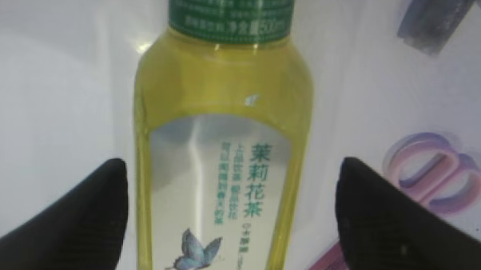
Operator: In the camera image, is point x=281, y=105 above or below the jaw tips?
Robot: Above.
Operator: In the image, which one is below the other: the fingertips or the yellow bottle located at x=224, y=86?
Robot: The fingertips.
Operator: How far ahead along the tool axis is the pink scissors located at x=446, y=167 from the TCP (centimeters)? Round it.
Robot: 7 cm.
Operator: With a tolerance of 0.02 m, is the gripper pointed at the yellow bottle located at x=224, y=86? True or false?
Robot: False.
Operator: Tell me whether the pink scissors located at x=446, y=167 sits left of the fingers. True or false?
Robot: False.
